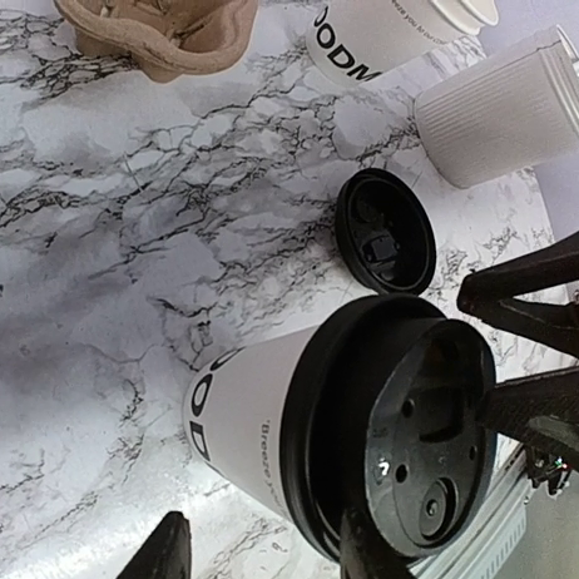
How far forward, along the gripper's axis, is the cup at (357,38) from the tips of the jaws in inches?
9.2 in.
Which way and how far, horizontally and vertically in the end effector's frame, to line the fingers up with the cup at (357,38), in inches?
2.5 in to the right, 6.0 in up.
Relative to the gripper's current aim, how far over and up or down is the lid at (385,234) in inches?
3.4 in to the right, 0.6 in up.
